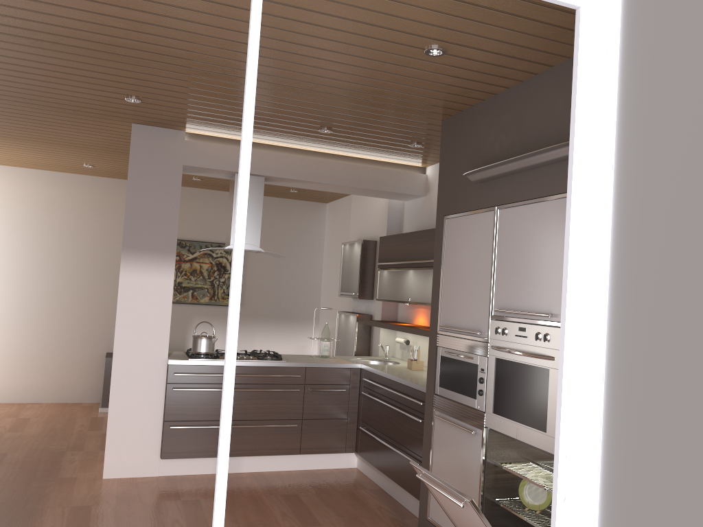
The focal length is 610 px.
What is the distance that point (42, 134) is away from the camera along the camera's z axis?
525cm

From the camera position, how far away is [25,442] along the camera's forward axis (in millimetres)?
5394

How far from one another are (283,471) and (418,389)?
5.13 ft

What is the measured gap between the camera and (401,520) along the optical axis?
4.11 m

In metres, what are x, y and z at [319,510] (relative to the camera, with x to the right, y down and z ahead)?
(-0.22, 1.70, 4.19)

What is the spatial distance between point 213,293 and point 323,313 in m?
1.45

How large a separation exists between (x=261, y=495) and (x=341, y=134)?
107 inches

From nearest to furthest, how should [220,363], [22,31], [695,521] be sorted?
[695,521], [22,31], [220,363]

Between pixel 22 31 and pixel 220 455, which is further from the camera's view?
pixel 22 31

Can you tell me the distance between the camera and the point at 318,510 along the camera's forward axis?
4.18m

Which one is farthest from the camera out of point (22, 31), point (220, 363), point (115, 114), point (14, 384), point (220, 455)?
point (14, 384)

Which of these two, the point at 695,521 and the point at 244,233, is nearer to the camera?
the point at 244,233

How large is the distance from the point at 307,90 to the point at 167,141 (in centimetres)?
163

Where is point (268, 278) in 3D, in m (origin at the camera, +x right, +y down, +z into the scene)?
(-1.10, 0.19, 8.02)

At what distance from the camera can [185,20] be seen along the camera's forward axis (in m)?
2.78

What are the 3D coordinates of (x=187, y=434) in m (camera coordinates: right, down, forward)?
(-1.27, 1.32, 4.70)

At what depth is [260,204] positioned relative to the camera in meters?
5.10

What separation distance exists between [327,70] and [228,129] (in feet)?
5.29

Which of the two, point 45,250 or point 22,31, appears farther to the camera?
point 45,250

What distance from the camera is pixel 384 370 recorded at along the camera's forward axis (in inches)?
193

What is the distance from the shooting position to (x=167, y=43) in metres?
3.06

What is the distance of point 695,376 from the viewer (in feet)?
6.64

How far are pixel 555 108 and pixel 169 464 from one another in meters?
3.77
